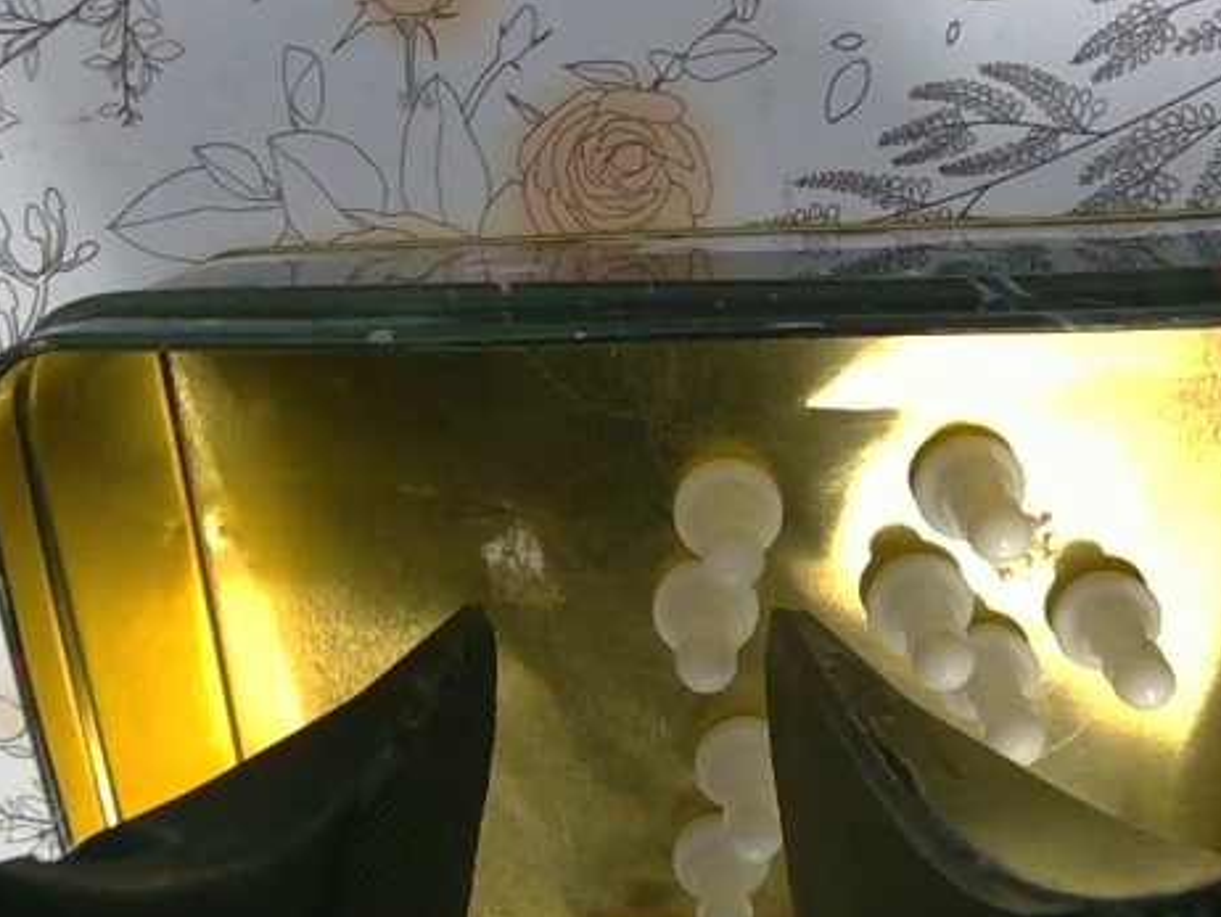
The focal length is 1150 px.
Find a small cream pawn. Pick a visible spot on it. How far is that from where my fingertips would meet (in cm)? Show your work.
Where the fingertips would meet: pixel (633, 637), depth ≈ 14.9 cm
Small cream pawn: pixel (1108, 617), depth ≈ 16.7 cm
Ahead = object depth − fingertip depth = 16.7 − 14.9 = 1.8 cm
Right of the fingertips ≈ 7.0 cm
Down from the fingertips ≈ -0.1 cm
Distance = √(ahead² + right² + down²) = √(1.8² + 7.0² + (-0.1)²) = 7.2 cm
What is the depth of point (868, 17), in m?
0.152
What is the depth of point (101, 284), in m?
0.167
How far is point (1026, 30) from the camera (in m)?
0.151
